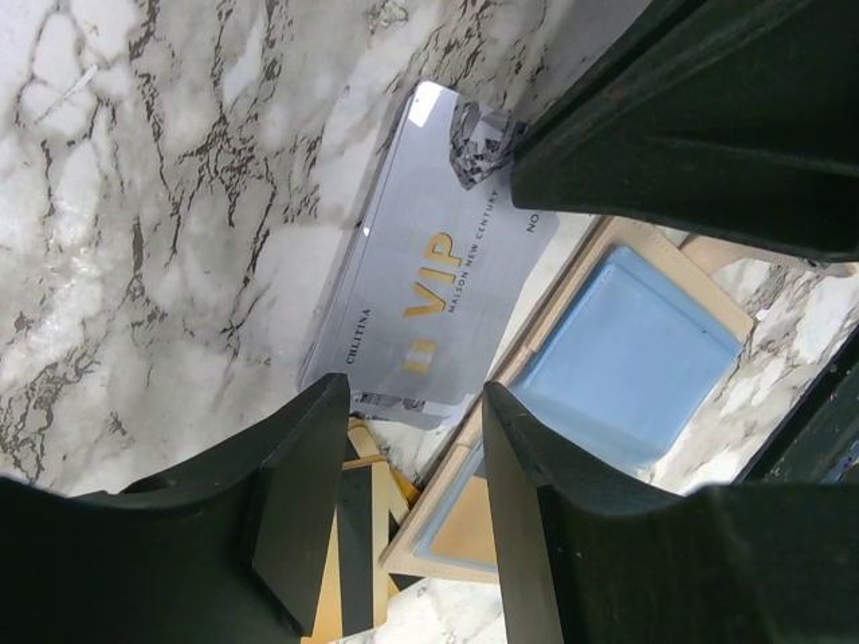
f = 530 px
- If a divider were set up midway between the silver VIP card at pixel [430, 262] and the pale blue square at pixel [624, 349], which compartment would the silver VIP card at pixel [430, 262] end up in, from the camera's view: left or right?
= left
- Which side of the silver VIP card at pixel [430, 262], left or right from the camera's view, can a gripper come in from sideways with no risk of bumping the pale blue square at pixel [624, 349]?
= left
